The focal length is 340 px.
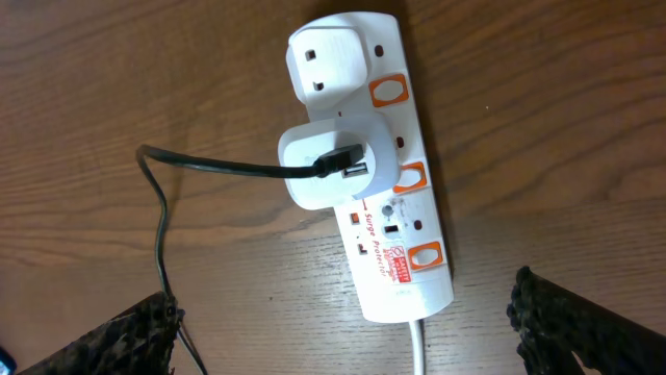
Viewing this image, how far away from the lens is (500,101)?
0.21 meters

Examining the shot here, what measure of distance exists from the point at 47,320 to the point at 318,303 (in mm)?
363

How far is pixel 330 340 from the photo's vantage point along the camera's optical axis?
29.3 centimetres

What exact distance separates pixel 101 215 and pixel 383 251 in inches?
11.14

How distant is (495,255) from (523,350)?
17.2 centimetres

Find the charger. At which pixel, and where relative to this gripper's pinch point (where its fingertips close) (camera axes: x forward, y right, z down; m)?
(218, 165), offset (0.036, -0.043, -0.043)

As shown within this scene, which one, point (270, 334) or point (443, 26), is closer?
point (443, 26)

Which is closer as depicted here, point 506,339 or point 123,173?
point 506,339

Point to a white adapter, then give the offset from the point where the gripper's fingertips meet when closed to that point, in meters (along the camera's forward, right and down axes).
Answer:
[311,192], offset (0.099, -0.010, -0.031)

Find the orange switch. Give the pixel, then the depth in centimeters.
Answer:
[414,179], 21.1 centimeters

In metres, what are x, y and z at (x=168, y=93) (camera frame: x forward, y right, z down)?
(0.272, -0.131, -0.075)

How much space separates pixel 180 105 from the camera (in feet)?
0.89

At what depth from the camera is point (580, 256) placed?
0.716ft

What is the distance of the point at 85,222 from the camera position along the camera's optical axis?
0.34 meters

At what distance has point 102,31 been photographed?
0.28m

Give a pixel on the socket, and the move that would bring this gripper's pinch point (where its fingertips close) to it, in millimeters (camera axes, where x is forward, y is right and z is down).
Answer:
[401,272], offset (131, 48, 23)

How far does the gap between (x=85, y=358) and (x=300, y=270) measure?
222 mm

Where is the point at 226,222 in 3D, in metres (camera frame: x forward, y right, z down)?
(0.291, -0.089, 0.031)

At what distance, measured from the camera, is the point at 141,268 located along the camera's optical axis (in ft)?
1.10

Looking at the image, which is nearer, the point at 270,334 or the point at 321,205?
the point at 321,205

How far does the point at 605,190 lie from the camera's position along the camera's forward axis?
0.670ft
